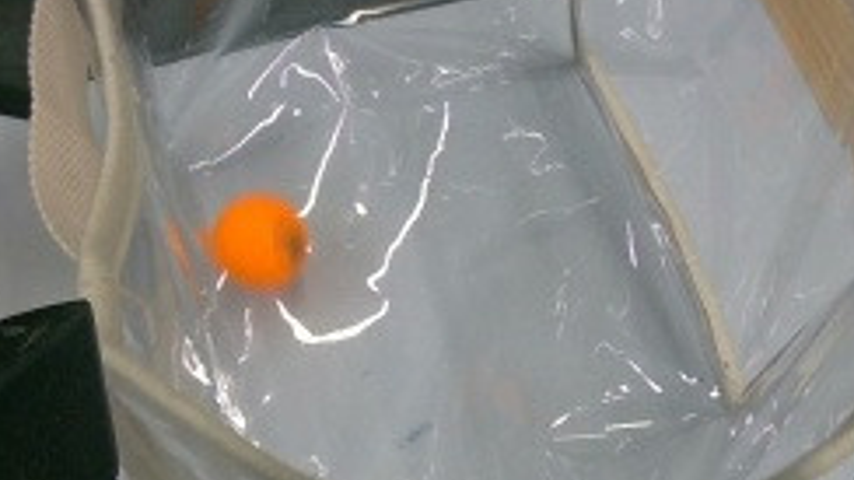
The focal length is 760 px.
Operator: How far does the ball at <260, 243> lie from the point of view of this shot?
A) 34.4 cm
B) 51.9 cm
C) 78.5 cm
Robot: A) 34.4 cm
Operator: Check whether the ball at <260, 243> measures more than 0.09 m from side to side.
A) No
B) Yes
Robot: A) No
